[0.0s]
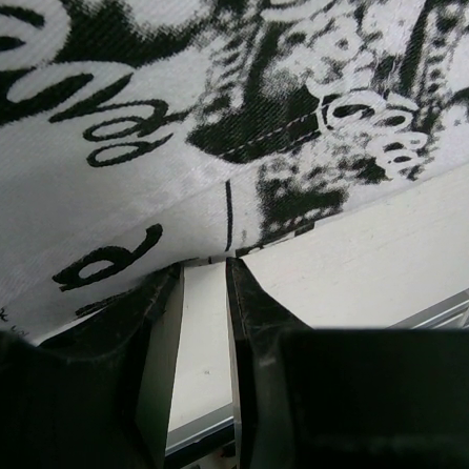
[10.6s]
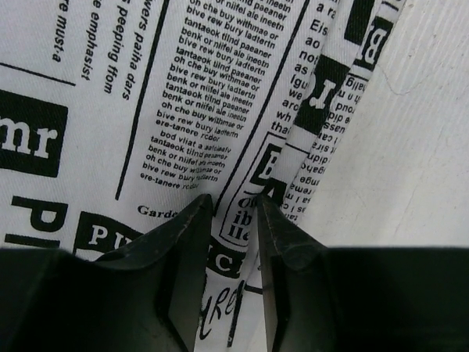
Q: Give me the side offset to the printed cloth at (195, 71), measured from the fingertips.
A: Close to 1.4 centimeters left.
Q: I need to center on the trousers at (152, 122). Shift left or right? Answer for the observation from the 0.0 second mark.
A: Left for the trousers at (152, 122).
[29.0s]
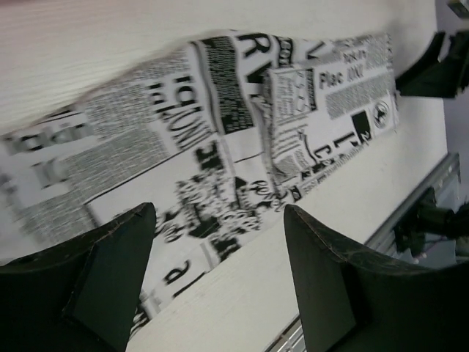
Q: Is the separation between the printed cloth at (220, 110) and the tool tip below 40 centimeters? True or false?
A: True.
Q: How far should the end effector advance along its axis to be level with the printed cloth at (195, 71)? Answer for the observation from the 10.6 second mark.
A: The printed cloth at (195, 71) is 2.5 centimeters ahead.
